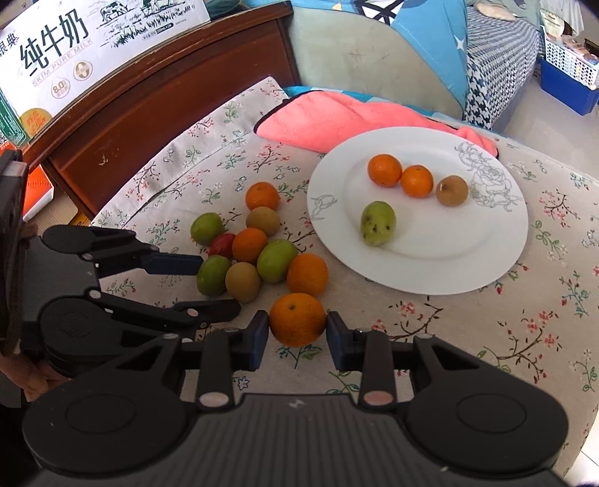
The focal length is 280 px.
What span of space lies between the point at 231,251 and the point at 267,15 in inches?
16.08

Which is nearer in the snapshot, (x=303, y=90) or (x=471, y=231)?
(x=471, y=231)

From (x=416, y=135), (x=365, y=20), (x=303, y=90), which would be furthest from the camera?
(x=303, y=90)

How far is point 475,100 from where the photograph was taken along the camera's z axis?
354 millimetres

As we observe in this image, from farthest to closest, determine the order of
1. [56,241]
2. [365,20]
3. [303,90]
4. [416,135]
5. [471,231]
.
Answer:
[303,90], [365,20], [416,135], [471,231], [56,241]

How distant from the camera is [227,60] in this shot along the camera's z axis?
0.364m

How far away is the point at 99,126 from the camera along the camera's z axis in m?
0.283

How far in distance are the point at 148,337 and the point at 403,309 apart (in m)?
0.160

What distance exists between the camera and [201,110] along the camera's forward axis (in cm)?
38.5

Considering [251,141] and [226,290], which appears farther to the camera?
[251,141]

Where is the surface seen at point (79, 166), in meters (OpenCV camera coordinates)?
(-0.302, -0.120, 0.291)

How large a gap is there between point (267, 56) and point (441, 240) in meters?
0.430

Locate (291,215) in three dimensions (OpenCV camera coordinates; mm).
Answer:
(-4, -34, 258)

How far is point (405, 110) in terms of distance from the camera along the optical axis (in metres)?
0.296

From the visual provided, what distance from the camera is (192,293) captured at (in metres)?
0.235

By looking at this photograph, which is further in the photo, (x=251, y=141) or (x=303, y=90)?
(x=303, y=90)

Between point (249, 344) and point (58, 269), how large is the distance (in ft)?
0.446

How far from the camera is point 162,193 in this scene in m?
0.355

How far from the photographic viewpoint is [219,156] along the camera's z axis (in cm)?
37.1

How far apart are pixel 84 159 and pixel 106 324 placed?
0.311 meters

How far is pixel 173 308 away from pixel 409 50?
418mm

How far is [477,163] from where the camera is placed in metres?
0.230

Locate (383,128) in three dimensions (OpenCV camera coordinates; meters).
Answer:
(0.102, -0.143, 0.289)
